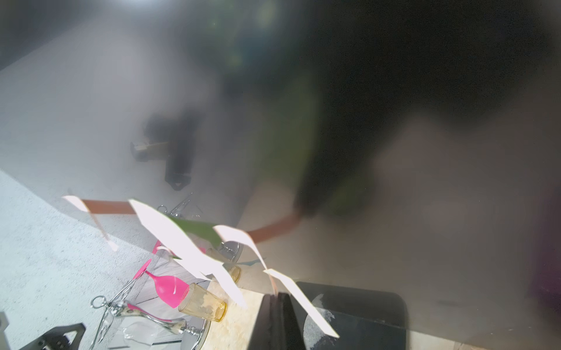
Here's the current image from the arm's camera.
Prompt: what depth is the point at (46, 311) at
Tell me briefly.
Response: Measured from the camera, the point at (46, 311) is 58.7 cm away.

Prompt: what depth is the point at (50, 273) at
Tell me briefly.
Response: Measured from the camera, the point at (50, 273) is 60.9 cm away.

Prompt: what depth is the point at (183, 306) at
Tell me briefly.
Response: Measured from the camera, the point at (183, 306) is 60.0 cm away.

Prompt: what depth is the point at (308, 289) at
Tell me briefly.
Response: Measured from the camera, the point at (308, 289) is 14.4 cm away.

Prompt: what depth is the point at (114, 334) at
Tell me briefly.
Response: Measured from the camera, the point at (114, 334) is 65.0 cm away.

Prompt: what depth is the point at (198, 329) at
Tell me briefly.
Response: Measured from the camera, the point at (198, 329) is 66.1 cm away.

